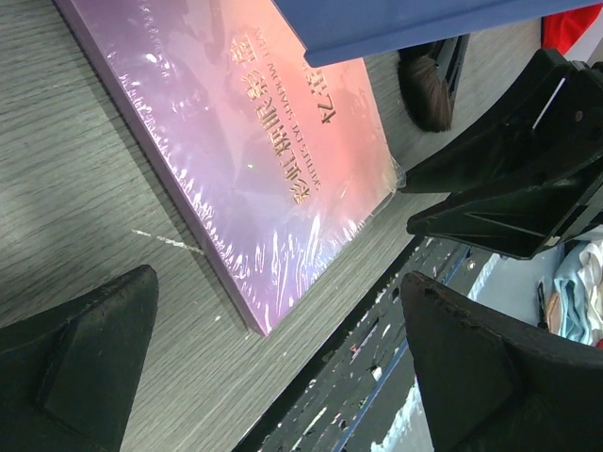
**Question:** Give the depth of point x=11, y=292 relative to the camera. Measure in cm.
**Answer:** around 12.8 cm

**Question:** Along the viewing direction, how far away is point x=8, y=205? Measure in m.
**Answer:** around 0.125 m

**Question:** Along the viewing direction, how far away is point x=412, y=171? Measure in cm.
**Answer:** around 28.8 cm

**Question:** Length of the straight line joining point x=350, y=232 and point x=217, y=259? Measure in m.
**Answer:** around 0.098 m

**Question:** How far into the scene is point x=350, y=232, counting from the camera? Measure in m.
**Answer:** around 0.249 m

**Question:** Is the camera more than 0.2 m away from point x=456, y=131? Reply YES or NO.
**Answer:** YES

